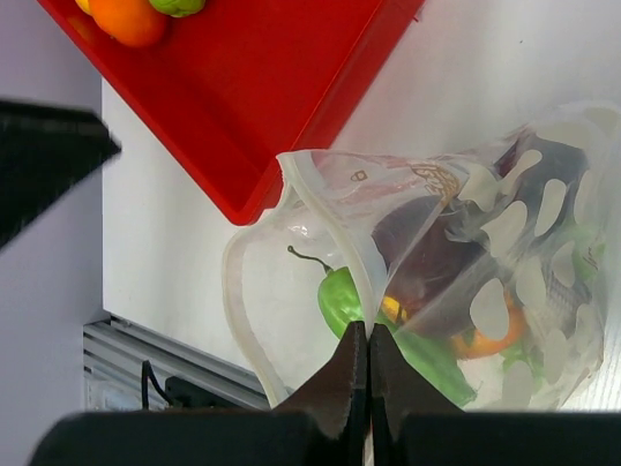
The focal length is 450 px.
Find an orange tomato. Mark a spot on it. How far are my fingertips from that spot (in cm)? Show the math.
Where the fingertips would meet: pixel (368, 333), depth ≈ 14.9 cm
Orange tomato: pixel (127, 16), depth ≈ 47.8 cm
Forward = object depth - fingertip depth = 47.8 - 14.9 = 32.9 cm
Right of the fingertips ≈ -26.2 cm
Down from the fingertips ≈ -29.6 cm
Total distance = sqrt(forward^2 + right^2 + down^2) = sqrt(32.9^2 + (-26.2)^2 + (-29.6)^2) = 51.4 cm
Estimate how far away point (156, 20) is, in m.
0.492
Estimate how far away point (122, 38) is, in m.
0.494
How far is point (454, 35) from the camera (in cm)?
37.7
